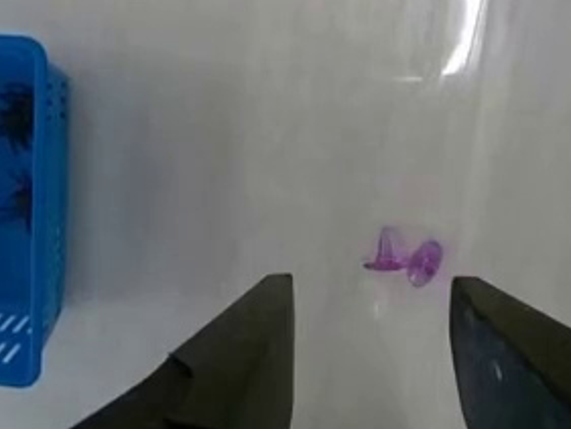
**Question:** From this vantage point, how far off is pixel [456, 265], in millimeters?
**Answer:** 330 mm

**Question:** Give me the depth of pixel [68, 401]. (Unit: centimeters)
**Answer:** 36.2 cm

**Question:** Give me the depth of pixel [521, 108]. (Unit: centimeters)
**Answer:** 31.1 cm

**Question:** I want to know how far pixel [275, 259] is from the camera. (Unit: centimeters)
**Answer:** 33.6 cm

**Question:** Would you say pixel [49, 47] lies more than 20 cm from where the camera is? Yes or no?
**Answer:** yes

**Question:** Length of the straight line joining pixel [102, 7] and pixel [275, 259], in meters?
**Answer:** 0.149 m

